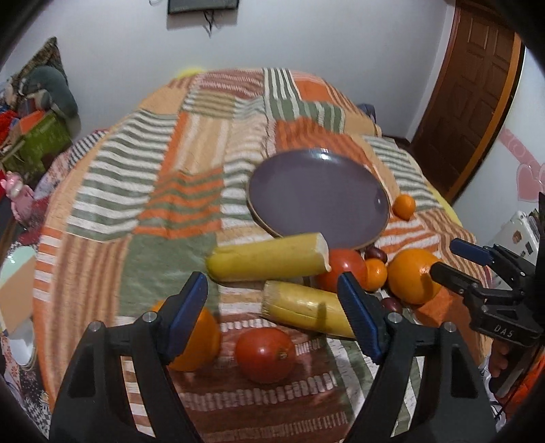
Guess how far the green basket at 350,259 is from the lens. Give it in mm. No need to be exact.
I can't answer that: there isn't a green basket in the photo.
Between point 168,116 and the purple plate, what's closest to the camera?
The closer one is the purple plate.
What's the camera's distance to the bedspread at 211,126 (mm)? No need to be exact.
It's roughly 391 millimetres from the lens.
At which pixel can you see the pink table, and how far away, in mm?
This image doesn't seem to have a pink table in it.
